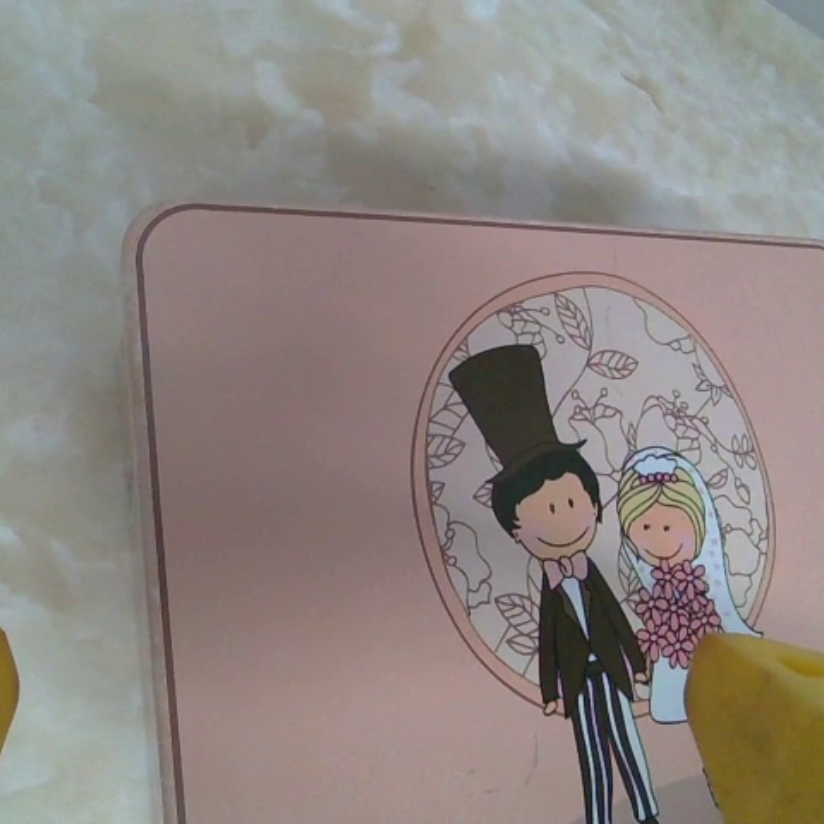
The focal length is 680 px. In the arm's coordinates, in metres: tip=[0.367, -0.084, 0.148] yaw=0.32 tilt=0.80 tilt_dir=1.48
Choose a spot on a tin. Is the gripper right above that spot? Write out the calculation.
Tin: pixel (306, 498)
Spot straight below the gripper: (257, 643)
Error right in the image ≈ 0.009 m
Error up in the image ≈ 0.030 m
Image right, in the arm's axes = (cos(yaw), sin(yaw)) = (cos(0.32), sin(0.32)) = (0.949, 0.315)
Image up, in the arm's axes = (-sin(yaw), cos(yaw)) = (-0.315, 0.949)
Move = error right × image right + error up × image up = 0.009 × (0.949, 0.315) + 0.030 × (-0.315, 0.949) = (-0.001, 0.031) m
Target = tip + move = (0.367, -0.084) + (-0.001, 0.031) = (0.366, -0.053) m
Length of the move = √((-0.001)² + 0.031²) = 0.031 m
Lined up (within 0.02 m)? 0.031 ≥ 0.02, so no
